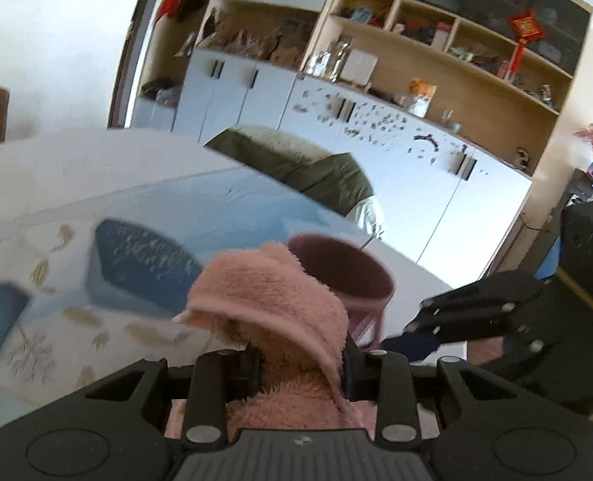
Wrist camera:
Q1. Based on this photo, what's the distance between the spot at pixel (519,96) and the spot at pixel (237,314) (cm)? Round it.
A1. About 228 cm.

Q2. which is deeper the spot at pixel (171,229) or the spot at pixel (237,314)
A2. The spot at pixel (171,229).

Q3. Is the camera more than 7.4 cm away from the spot at pixel (275,266)?
A3. Yep.

Q4. Which has more distance from the camera: the spot at pixel (333,97) or the spot at pixel (215,312)?
A4. The spot at pixel (333,97).

Q5. Estimate depth: the spot at pixel (519,96). I need it in cm. Round it.
A5. About 162 cm.

